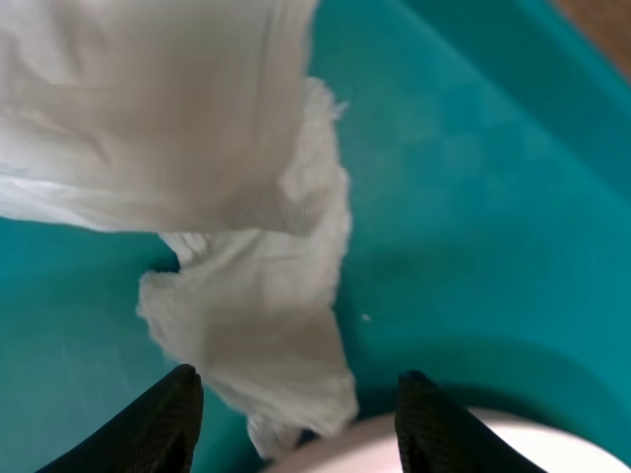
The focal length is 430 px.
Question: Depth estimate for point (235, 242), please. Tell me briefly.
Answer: Roughly 98 mm from the viewpoint.

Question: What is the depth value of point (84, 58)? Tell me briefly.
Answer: 80 mm.

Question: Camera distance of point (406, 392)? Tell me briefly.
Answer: Estimated at 90 mm.

